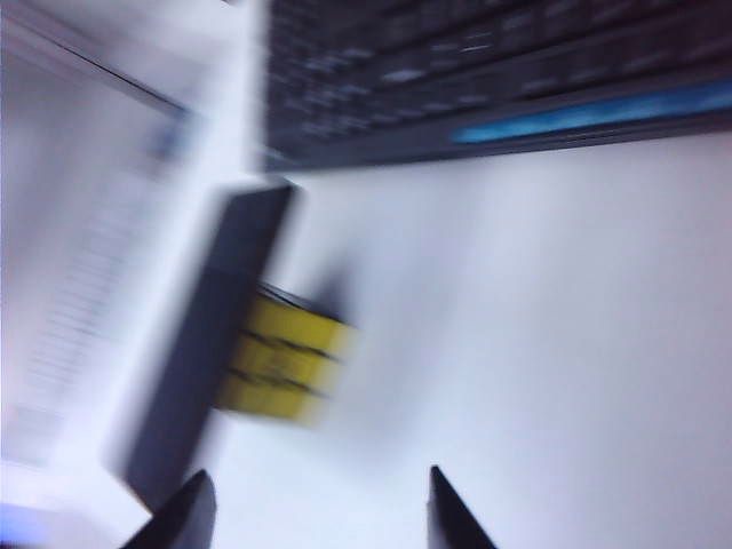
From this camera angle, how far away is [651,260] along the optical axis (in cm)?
17.3

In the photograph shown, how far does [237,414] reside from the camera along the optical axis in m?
0.238

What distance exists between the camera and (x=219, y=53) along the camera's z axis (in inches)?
22.97

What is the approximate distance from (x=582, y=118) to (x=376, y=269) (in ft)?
0.416

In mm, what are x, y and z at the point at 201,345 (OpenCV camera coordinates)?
(-77, 33, 236)

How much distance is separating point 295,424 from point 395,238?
11.4 cm

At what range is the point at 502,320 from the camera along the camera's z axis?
0.681 feet

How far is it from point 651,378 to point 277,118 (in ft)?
0.942

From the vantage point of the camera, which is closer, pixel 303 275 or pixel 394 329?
pixel 394 329

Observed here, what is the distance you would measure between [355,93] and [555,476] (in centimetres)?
21.4

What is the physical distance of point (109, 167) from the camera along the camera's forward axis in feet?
2.385

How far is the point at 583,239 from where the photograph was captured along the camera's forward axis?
0.193 meters

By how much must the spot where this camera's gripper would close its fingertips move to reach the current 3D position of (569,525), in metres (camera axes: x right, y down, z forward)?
(0.072, 0.044, 0.072)

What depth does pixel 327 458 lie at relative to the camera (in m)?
0.256

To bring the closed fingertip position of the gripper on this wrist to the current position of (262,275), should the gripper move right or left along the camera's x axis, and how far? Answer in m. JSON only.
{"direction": "left", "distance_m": 0.037}

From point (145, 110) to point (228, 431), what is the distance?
1.939ft

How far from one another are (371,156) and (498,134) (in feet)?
0.284

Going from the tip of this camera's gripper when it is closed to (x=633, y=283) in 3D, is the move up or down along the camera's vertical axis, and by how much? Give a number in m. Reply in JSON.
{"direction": "up", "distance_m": 0.034}

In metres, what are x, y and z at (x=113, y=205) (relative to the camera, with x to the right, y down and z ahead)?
(-0.360, -0.094, 0.728)

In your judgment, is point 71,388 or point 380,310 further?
point 71,388

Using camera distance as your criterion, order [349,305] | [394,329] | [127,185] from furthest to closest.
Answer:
[127,185] > [349,305] > [394,329]

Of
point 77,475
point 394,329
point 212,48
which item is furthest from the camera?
point 212,48

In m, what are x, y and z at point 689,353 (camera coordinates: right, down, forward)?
(0.095, 0.024, 0.157)

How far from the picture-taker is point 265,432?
30.0cm

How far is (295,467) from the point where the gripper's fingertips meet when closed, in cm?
18.8

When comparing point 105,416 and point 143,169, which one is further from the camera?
point 143,169

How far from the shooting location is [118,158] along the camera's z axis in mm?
734
